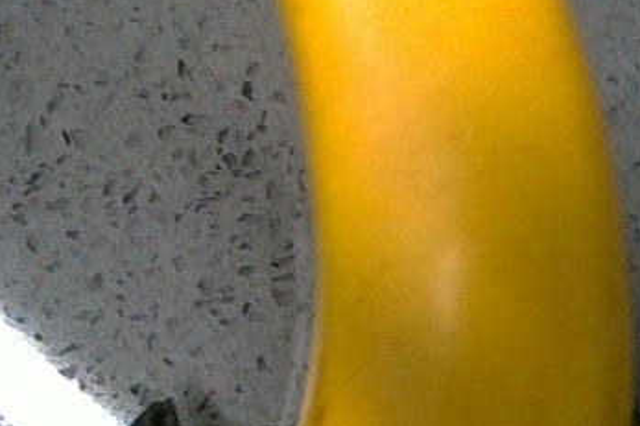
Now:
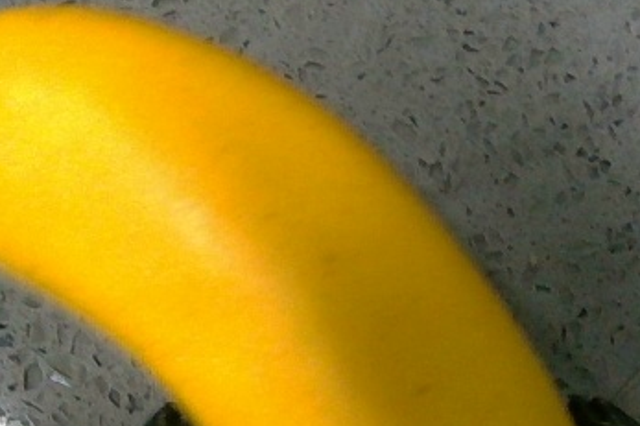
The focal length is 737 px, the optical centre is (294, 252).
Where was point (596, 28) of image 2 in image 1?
out of view
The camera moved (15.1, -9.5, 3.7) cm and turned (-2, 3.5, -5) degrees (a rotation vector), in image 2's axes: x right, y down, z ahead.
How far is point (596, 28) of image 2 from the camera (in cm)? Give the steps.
In image 1: out of view, so can't triangulate
Depth by eye ≈ 11.9 cm
